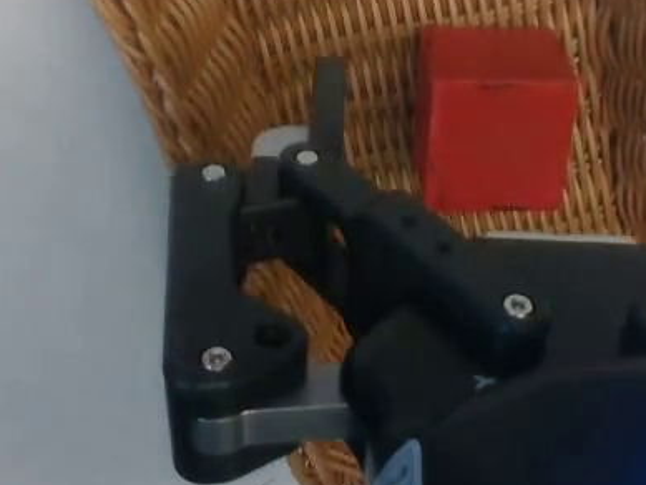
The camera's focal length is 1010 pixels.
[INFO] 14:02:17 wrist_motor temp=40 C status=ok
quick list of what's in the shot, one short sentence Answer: A black gripper, a red cube, some woven wicker and a pale plain surface on the left.
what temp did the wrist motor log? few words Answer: 40 °C
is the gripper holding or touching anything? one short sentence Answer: It isn't holding the cube, and I can't see anything else gripped in its jaws.
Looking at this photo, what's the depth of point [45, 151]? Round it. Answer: 42 centimetres.
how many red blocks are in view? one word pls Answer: One
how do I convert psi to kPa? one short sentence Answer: Multiply the psi value by about 6.895 to get kPa.
